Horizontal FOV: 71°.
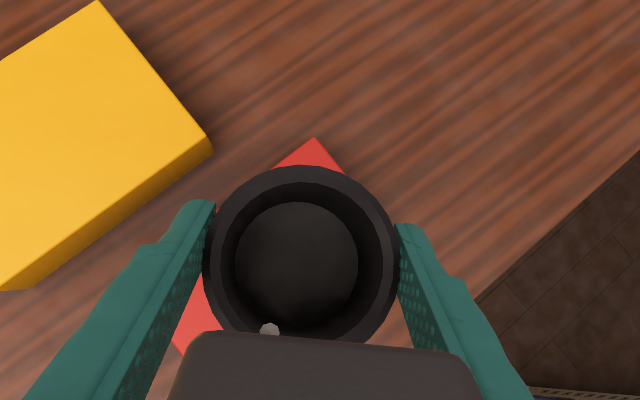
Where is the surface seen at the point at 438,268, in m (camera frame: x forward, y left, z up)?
(0.136, -0.036, -0.021)

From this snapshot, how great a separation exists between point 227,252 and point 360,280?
0.057 metres

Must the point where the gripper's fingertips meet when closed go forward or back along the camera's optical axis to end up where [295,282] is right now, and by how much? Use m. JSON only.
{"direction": "forward", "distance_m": 0.026}

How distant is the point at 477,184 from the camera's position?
0.354 metres

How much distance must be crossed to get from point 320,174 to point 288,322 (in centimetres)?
7.4

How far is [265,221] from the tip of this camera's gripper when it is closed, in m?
0.034

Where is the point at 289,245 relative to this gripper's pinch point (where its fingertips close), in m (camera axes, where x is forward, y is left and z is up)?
(0.028, 0.007, -0.008)

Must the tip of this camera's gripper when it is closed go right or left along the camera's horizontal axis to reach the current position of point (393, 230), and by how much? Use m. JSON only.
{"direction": "right", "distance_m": 0.031}

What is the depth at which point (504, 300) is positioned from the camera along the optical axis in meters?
1.078

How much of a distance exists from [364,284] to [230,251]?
0.176 ft

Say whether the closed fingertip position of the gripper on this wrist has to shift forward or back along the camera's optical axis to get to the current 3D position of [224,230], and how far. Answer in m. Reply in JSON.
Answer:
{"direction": "back", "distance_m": 0.022}

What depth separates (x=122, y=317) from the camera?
96mm

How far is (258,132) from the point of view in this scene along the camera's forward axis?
34.3 cm

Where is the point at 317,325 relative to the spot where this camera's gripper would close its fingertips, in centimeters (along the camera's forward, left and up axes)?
(1.7, -0.5, -4.0)

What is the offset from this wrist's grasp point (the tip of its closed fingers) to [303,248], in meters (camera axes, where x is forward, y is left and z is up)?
(0.029, 0.001, -0.009)

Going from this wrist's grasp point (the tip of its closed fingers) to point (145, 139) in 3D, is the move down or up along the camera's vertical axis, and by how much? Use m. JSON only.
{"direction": "up", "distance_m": 0.051}

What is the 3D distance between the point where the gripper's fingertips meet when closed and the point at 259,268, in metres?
0.037

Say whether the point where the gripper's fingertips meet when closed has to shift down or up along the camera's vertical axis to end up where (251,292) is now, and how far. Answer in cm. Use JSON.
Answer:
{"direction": "down", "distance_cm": 2.8}

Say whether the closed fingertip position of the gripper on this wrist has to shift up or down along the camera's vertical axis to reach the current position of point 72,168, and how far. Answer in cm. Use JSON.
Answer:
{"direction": "up", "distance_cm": 3.2}

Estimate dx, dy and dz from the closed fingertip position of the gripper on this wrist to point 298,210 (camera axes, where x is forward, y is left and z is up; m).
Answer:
(0.030, 0.004, 0.007)
